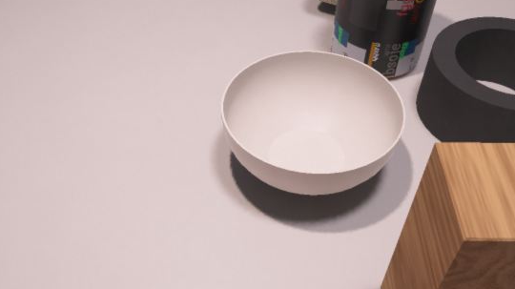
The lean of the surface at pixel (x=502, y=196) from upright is 90°.
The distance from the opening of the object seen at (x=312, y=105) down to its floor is 1.8 in.
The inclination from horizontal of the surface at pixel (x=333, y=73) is 76°.
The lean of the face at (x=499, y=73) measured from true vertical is 0°.
